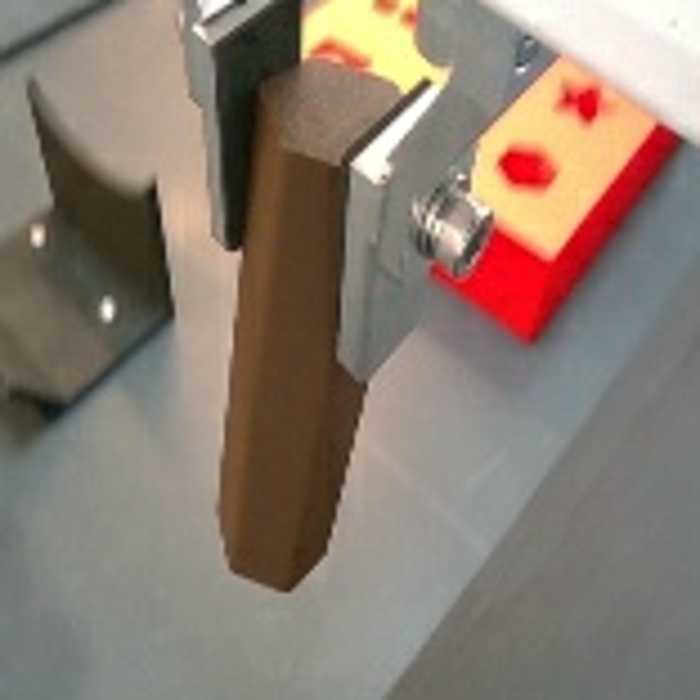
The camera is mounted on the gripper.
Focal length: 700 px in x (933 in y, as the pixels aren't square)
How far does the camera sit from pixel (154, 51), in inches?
22.7 inches
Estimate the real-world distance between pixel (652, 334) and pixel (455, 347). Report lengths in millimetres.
109 millimetres
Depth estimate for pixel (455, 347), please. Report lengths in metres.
0.412 metres
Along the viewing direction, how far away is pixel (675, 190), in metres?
0.502 metres
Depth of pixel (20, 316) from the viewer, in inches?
15.8 inches
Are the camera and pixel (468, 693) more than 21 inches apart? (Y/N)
N
